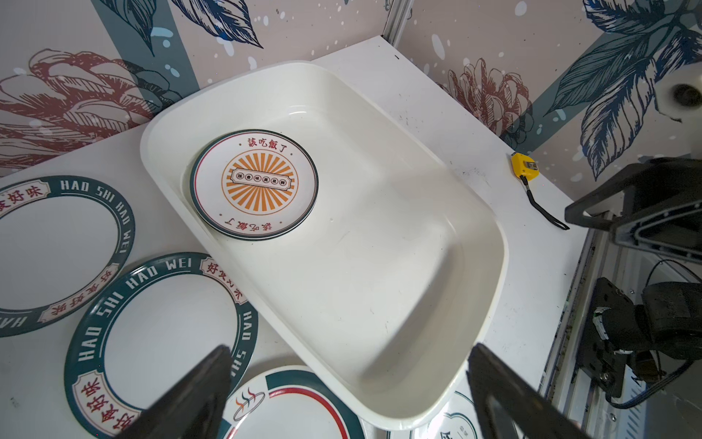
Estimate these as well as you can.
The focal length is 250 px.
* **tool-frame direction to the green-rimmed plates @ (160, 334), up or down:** down
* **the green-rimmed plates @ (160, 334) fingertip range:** 30 centimeters
